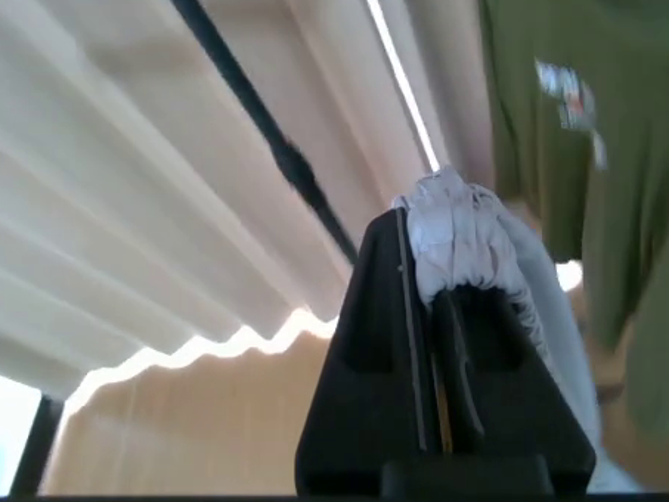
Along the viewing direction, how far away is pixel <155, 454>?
Approximately 1475 millimetres.
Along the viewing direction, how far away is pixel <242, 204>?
Approximately 949 millimetres.
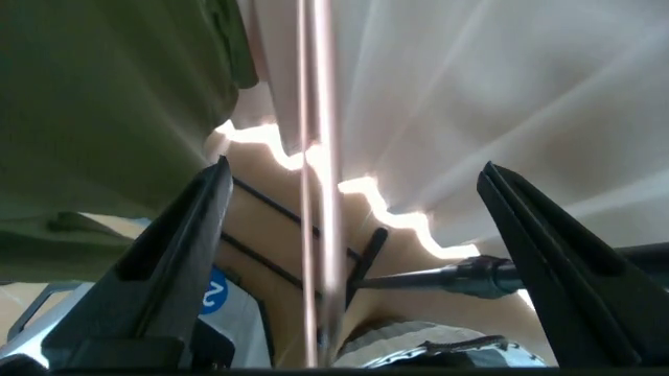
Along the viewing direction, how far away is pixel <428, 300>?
Approximately 1004 millimetres.
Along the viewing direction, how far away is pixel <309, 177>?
Approximately 1052 millimetres.
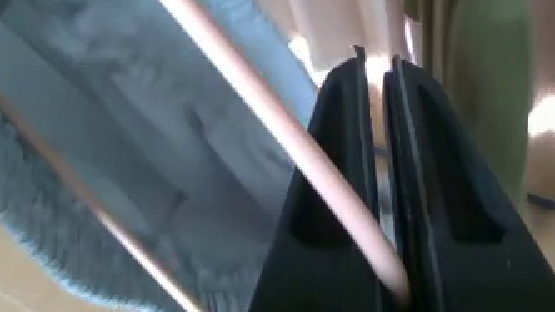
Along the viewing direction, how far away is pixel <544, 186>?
Approximately 1033 millimetres.
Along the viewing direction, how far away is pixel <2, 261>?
Approximately 1425 millimetres.
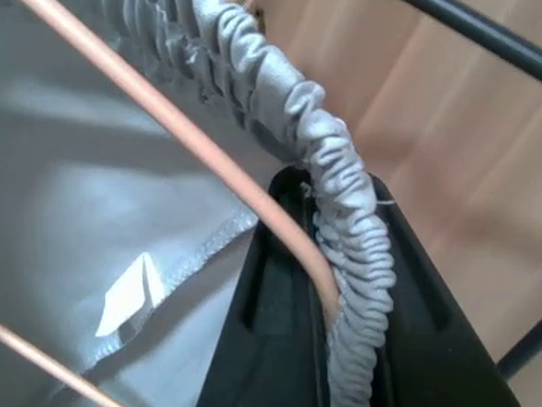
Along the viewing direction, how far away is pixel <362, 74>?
Approximately 644 millimetres.
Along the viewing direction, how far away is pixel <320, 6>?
Approximately 630 millimetres.
